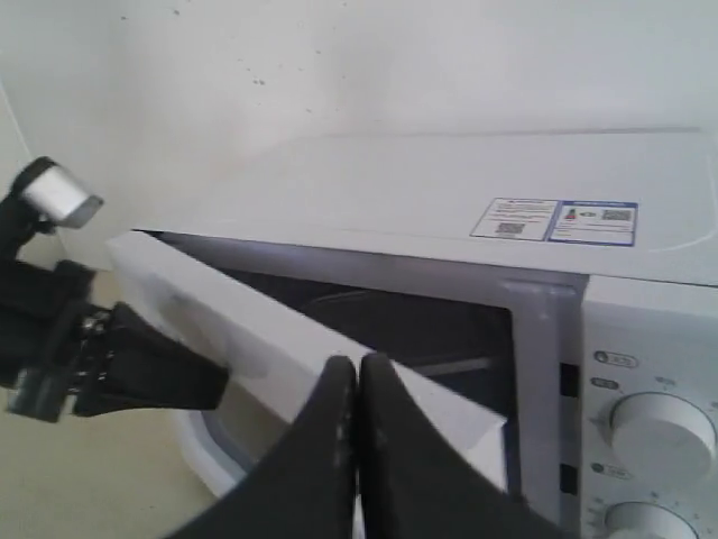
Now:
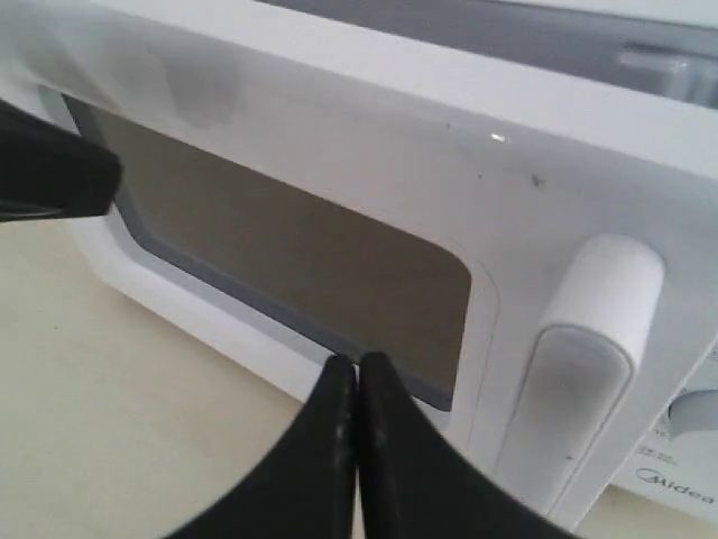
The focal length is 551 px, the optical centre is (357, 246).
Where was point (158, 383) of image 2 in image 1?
out of view
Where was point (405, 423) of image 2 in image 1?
on the gripper
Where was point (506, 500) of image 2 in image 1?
on the gripper
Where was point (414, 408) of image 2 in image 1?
on the gripper
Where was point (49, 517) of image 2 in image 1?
out of view
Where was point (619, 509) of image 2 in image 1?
out of view
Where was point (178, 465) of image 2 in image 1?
out of view
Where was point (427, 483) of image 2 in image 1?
on the gripper
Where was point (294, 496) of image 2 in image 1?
on the gripper
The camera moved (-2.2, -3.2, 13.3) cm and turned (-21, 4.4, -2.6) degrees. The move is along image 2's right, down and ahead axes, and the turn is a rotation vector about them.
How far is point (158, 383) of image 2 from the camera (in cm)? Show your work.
Same point in image 1: out of view, so can't triangulate
Estimated depth ≈ 38.7 cm
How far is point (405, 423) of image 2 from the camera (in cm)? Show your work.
Same point in image 1: it moves with the camera, so can't triangulate
Estimated depth ≈ 8.7 cm
